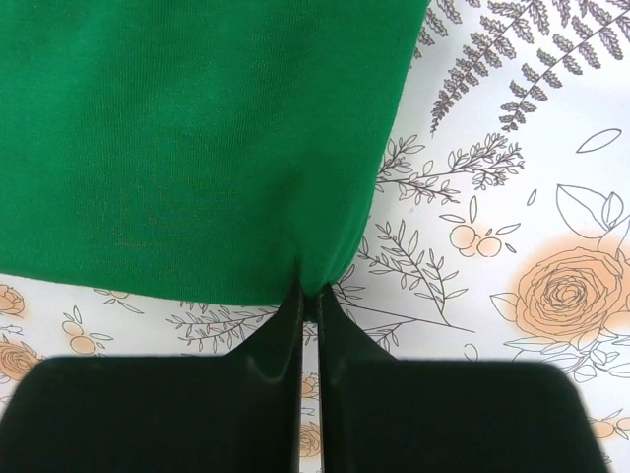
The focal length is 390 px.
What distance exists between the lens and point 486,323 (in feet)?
0.501

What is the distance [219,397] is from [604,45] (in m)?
0.134

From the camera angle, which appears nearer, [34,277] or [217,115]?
[217,115]

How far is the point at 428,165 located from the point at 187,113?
0.255ft

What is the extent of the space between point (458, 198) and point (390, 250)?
3.0 cm

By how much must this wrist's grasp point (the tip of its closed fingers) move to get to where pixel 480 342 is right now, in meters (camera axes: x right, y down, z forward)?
(0.069, 0.022, 0.008)

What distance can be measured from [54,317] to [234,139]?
0.417 ft

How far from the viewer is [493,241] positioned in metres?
0.136

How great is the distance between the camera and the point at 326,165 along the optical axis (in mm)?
121

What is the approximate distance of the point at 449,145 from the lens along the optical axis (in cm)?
12.3

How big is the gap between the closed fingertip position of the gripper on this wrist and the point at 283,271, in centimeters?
1.5

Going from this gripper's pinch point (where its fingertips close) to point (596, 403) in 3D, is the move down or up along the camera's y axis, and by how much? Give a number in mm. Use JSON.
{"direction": "down", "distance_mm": 52}

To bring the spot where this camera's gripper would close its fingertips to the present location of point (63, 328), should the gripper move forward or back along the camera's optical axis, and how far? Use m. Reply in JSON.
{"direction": "forward", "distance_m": 0.027}

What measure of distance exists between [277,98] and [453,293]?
9.5 cm

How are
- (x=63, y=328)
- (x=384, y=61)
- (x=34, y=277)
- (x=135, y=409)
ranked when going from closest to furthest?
(x=135, y=409) < (x=384, y=61) < (x=34, y=277) < (x=63, y=328)

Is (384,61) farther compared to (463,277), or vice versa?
(463,277)

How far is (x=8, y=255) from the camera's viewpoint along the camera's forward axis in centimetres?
14.5

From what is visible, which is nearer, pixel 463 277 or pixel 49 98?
pixel 49 98

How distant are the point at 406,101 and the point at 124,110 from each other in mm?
86

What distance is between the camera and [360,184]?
12.3 centimetres

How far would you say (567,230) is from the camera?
13.2 centimetres

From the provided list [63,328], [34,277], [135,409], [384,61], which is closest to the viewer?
[135,409]

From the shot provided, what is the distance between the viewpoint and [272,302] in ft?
0.492

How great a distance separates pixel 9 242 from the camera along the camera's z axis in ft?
0.466

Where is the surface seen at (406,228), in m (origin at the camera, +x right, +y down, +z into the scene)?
(0.032, -0.005, 0.137)

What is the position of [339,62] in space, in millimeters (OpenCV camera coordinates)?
(7, -50, 109)

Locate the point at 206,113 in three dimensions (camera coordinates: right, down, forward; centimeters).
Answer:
(-3.3, -3.8, 11.7)
